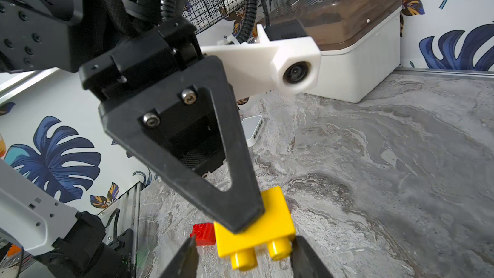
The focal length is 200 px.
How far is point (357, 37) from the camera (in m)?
0.408
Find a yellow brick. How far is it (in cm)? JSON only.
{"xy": [271, 230], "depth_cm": 8.4}
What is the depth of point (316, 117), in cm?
49.9
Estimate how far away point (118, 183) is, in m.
0.671
